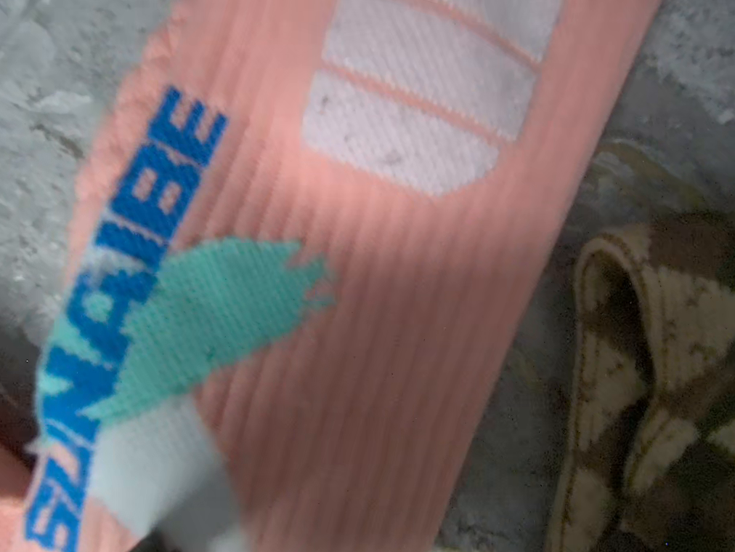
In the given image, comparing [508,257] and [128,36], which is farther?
[128,36]

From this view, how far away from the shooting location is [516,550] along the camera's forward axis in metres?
0.115

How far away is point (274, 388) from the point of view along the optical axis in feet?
0.319

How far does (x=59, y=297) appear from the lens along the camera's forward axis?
12.7cm

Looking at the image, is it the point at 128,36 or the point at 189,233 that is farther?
the point at 128,36

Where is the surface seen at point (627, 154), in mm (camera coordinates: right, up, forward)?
(61, 26, 111)

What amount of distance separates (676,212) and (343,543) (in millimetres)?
101

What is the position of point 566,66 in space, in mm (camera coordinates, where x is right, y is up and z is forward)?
(39, 38, 94)

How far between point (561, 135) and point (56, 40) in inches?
4.83

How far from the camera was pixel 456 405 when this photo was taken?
101 millimetres

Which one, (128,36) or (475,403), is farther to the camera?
(128,36)

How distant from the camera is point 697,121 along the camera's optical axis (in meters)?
0.109

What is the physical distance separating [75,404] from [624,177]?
0.126 m

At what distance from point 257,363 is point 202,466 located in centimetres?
2.2

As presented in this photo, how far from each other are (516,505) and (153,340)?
89 millimetres

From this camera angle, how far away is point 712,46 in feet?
0.357

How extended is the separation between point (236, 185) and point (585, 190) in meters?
0.078

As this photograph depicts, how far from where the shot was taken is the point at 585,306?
0.103 m

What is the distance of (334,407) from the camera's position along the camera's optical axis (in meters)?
0.098

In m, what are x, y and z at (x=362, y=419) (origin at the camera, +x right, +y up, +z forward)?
(-0.001, -0.027, 0.098)

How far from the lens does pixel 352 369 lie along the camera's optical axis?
0.098m
